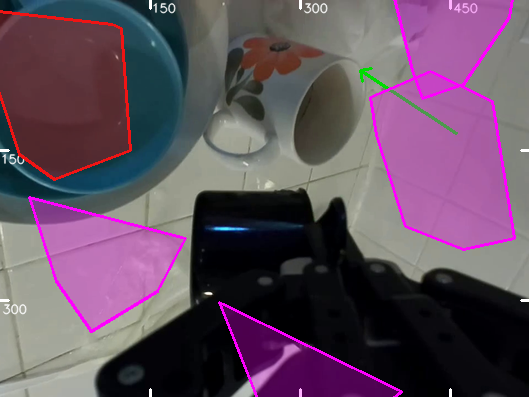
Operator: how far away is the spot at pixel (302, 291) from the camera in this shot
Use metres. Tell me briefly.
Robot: 0.122 meters or so.
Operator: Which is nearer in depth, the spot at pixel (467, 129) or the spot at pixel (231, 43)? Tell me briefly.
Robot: The spot at pixel (231, 43), by the look of it.
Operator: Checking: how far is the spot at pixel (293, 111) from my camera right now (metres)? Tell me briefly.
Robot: The depth is 0.273 meters.
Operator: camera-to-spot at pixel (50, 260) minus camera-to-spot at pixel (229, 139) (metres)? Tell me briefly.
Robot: Estimated -0.074 meters.
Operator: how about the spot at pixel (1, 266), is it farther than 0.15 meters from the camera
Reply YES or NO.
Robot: YES
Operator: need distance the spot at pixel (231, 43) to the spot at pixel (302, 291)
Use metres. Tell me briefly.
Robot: Best guess: 0.257 meters.
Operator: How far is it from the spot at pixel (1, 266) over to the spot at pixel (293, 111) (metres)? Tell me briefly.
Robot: Best guess: 0.235 meters.
